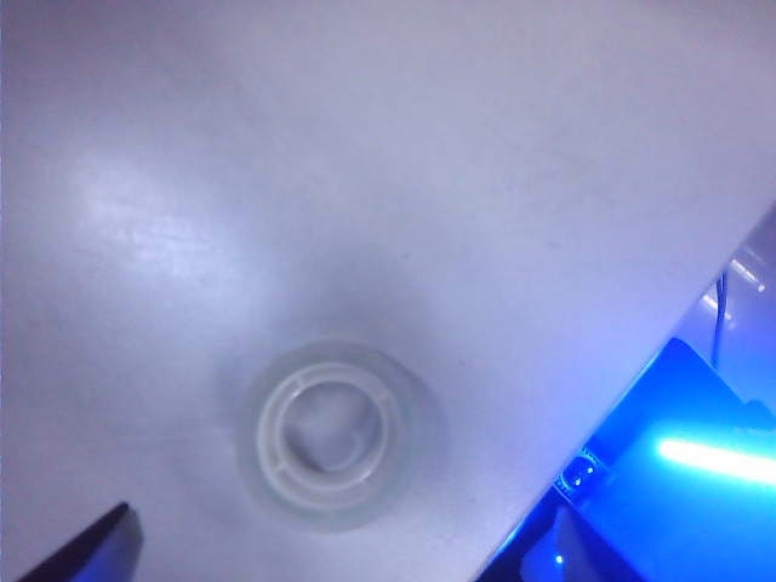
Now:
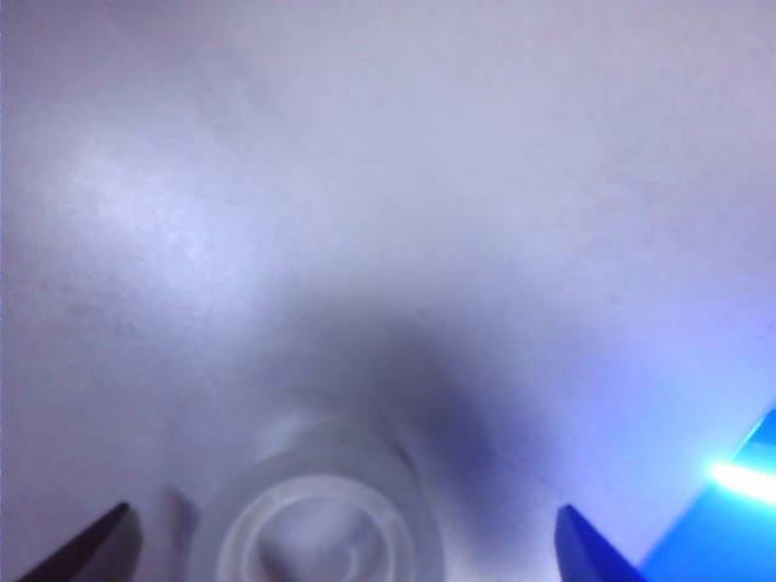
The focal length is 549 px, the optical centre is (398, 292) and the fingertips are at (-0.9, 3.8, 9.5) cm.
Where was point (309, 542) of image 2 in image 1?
[323, 432]
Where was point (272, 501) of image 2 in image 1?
[296, 385]
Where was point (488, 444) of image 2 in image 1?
[449, 352]
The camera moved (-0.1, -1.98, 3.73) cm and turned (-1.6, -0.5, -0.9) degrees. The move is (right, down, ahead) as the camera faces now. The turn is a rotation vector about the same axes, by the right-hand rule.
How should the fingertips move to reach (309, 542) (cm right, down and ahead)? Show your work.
Match in image 1: (323, 432)
Lens distortion: small
Corrected for the turn = (323, 432) rotated by (1.6, 0.5, 0.9) degrees = (326, 414)
Disparity in y = 414 − 542 = -128 px
Pixels from centre = 414 − 292 = 122 px
Depth = (focal length × move down − pixels from centre × move ahead) ÷ disparity = (549 × (-1.98) − 122 × 3.73) ÷ (-128) = (-1087.02 − 455.06) ÷ (-128) = -1542.08 ÷ (-128) = 12.0 cm
Right of the camera = (x − centre x) × depth ÷ focal length = (309 − 398) × 12.0 ÷ 549 = -1.9 cm
Down from the camera = (y − centre y) × depth ÷ focal length = (542 − 292) × 12.0 ÷ 549 = 5.5 cm
From the fingertips = (right, down, depth) − fingertips = (-1.9, 5.5, 12.0) − (-0.9, 3.8, 9.5) = (-1.0, 1.7, 2.5) cm
Between the fingers? no
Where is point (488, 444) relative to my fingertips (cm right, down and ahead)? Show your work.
Match in image 1: (449, 352)
Lens distortion: small
Corrected for the turn = (449, 352) rotated by (1.6, 0.5, 0.9) degrees = (453, 337)
Disparity in y = 337 − 444 = -107 px
Pixels from centre = 337 − 292 = 45 px
Depth = (focal length × move down − pixels from centre × move ahead) ÷ disparity = (549 × (-1.98) − 45 × 3.73) ÷ (-107) = (-1087.02 − 167.85) ÷ (-107) = -1254.87 ÷ (-107) = 11.7 cm
Right of the camera = (x − centre x) × depth ÷ focal length = (488 − 398) × 11.7 ÷ 549 = 1.9 cm
Down from the camera = (y − centre y) × depth ÷ focal length = (444 − 292) × 11.7 ÷ 549 = 3.2 cm
From the fingertips = (right, down, depth) − fingertips = (1.9, 3.2, 11.7) − (-0.9, 3.8, 9.5) = (2.8, -0.6, 2.2) cm
Between the fingers? no
